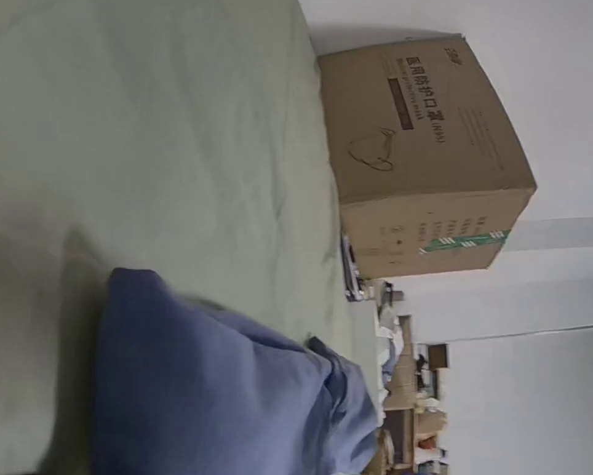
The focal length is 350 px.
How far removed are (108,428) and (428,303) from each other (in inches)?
122.93

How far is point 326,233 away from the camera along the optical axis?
22.09 inches

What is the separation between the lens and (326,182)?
2.178ft

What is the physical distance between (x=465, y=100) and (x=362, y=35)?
1.284ft

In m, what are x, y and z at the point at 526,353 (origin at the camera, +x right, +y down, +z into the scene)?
(2.036, 0.890, 2.532)

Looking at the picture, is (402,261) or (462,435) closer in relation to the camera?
(402,261)

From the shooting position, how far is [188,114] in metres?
0.165

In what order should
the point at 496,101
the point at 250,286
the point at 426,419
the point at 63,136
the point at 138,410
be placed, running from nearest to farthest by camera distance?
1. the point at 138,410
2. the point at 63,136
3. the point at 250,286
4. the point at 496,101
5. the point at 426,419

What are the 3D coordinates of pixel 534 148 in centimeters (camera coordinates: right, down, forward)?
(112.7, -48.6, 142.8)

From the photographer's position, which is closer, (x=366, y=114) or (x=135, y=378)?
(x=135, y=378)

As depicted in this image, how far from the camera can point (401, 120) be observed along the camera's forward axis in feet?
2.892

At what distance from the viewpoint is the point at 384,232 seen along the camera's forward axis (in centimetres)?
93.0

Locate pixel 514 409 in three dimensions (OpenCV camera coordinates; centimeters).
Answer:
(190.6, 134.0, 236.3)

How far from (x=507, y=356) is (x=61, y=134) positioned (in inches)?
129.38

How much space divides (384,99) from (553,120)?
0.940m

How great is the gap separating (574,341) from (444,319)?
1.317 meters

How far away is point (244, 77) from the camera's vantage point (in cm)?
26.3

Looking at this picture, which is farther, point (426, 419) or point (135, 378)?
point (426, 419)

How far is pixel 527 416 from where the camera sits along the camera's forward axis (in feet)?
7.558

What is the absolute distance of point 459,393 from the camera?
2.554 m

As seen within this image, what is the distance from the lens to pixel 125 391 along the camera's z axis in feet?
0.217

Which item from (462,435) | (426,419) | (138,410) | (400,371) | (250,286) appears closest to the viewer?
(138,410)

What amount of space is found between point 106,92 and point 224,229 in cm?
9.8
